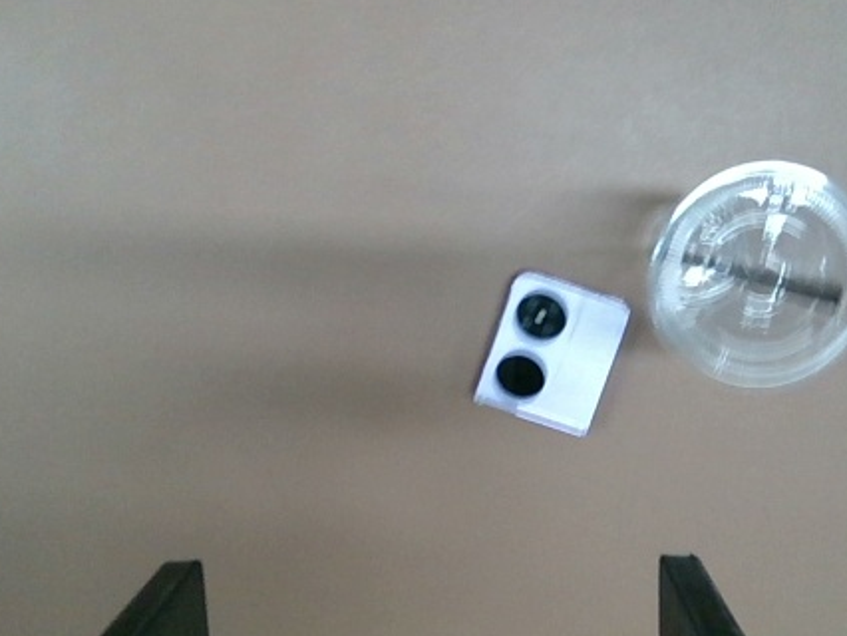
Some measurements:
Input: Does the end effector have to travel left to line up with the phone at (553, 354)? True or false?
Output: false
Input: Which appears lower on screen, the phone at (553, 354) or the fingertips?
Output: the fingertips
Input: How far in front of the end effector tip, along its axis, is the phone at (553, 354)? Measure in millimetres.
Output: 312 millimetres
